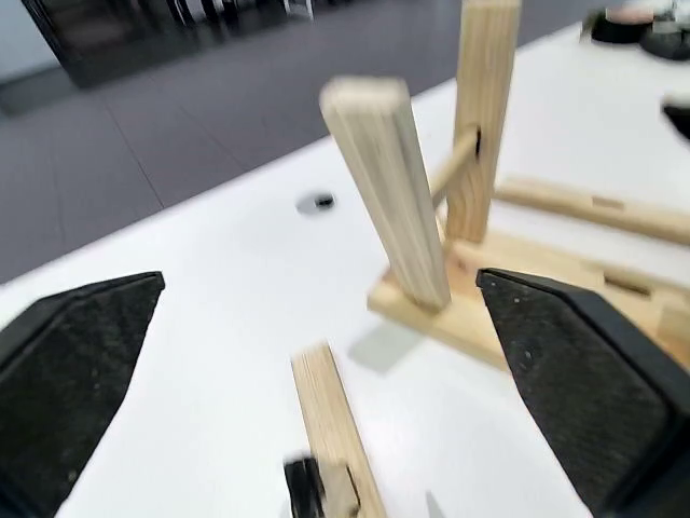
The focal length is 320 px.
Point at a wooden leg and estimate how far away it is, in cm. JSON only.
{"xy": [490, 21], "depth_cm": 17.6}
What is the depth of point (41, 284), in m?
0.384
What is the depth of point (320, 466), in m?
0.209
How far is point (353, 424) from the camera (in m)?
0.228
